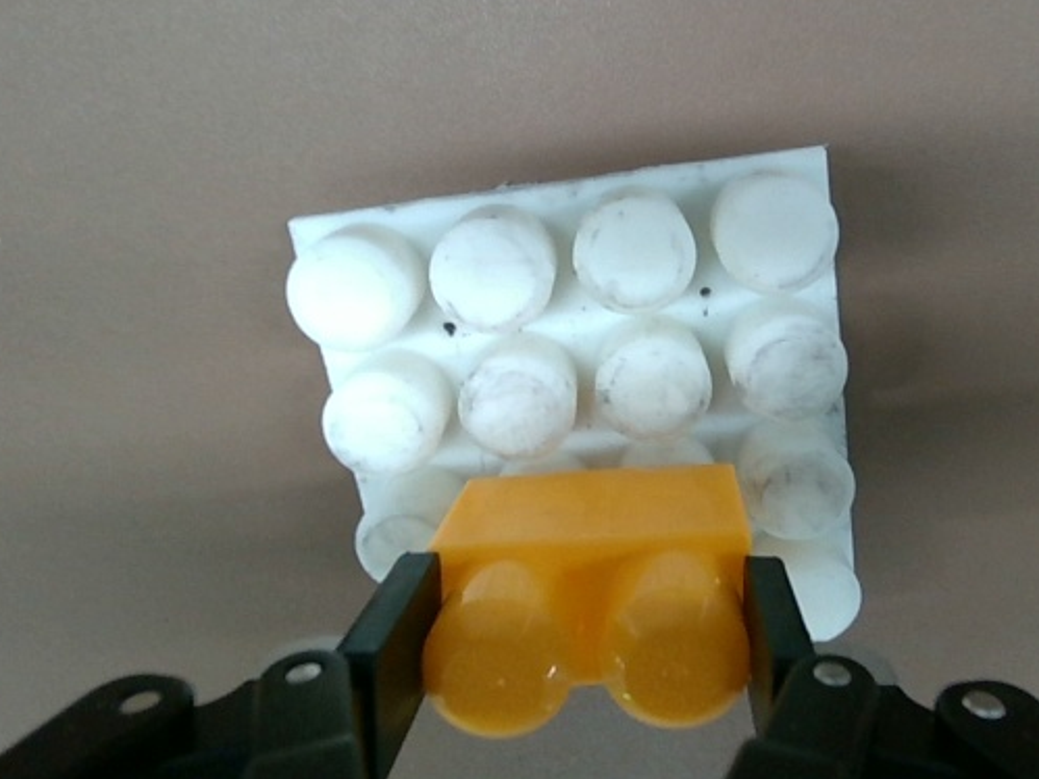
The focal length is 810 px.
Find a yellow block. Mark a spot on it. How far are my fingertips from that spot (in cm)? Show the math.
Where the fingertips would meet: pixel (590, 595), depth ≈ 16.4 cm
Yellow block: pixel (581, 578), depth ≈ 15.5 cm
Ahead = object depth - fingertip depth = 15.5 - 16.4 = -0.9 cm
Right of the fingertips ≈ -0.1 cm
Down from the fingertips ≈ -0.7 cm
Distance = √(ahead² + right² + down²) = √((-0.9)² + (-0.1)² + (-0.7)²) = 1.1 cm
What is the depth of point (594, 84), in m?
0.19
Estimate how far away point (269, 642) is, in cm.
22.9
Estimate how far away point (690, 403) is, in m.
0.19
